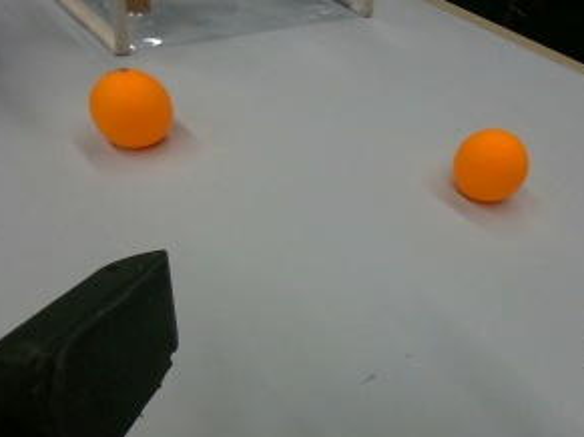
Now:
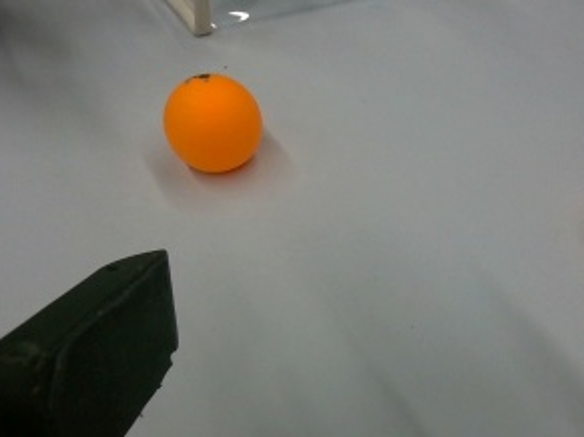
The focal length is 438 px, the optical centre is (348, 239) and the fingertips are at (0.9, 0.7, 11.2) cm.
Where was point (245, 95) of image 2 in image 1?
[160, 86]
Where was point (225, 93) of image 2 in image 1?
[143, 82]
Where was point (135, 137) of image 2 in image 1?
[61, 125]
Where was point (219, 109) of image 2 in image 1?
[138, 94]
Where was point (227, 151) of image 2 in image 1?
[145, 129]
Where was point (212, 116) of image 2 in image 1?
[131, 98]
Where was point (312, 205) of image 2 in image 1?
[216, 170]
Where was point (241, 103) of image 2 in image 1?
[156, 91]
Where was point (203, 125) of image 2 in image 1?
[124, 104]
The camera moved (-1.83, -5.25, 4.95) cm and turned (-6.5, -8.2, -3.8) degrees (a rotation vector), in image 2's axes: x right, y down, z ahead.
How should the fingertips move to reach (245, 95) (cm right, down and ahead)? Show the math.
Match in image 1: (160, 86)
Lens distortion: small
Without the rotation = (160, 86) rotated by (6.5, 8.2, 3.8) degrees = (235, 26)
Parallax in y = 26 - 95 = -69 px
Pixels from centre = 26 - 239 = -213 px
Depth = (focal length * move down - pixels from centre * move ahead) / parallax = (438 * (-5.25) - (-213) * 4.95) / (-69) = (-2299.5 - (-1054.35)) / (-69) = -1245.15 / (-69) = 18.0 cm
Right of the camera = (x - centre x) * depth / focal length = (245 - 348) * 18.0 / 438 = -4.2 cm
Down from the camera = (y - centre y) * depth / focal length = (95 - 239) * 18.0 / 438 = -5.9 cm
From the fingertips = (right, down, depth) - fingertips = (-4.2, -5.9, 18.0) - (0.9, 0.7, 11.2) = (-5.1, -6.6, 6.8) cm
Would the fingertips close on that exact spot? no
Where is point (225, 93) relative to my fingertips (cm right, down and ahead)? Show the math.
Match in image 1: (143, 82)
Lens distortion: small
Without the rotation = (143, 82) rotated by (6.5, 8.2, 3.8) degrees = (219, 22)
Parallax in y = 22 - 93 = -71 px
Pixels from centre = 22 - 239 = -217 px
Depth = (focal length * move down - pixels from centre * move ahead) / parallax = (438 * (-5.25) - (-217) * 4.95) / (-71) = (-2299.5 - (-1074.15)) / (-71) = -1225.35 / (-71) = 17.3 cm
Right of the camera = (x - centre x) * depth / focal length = (225 - 348) * 17.3 / 438 = -4.9 cm
Down from the camera = (y - centre y) * depth / focal length = (93 - 239) * 17.3 / 438 = -5.8 cm
From the fingertips = (right, down, depth) - fingertips = (-4.9, -5.8, 17.3) - (0.9, 0.7, 11.2) = (-5.8, -6.5, 6.1) cm
Would the fingertips close on that exact spot? no
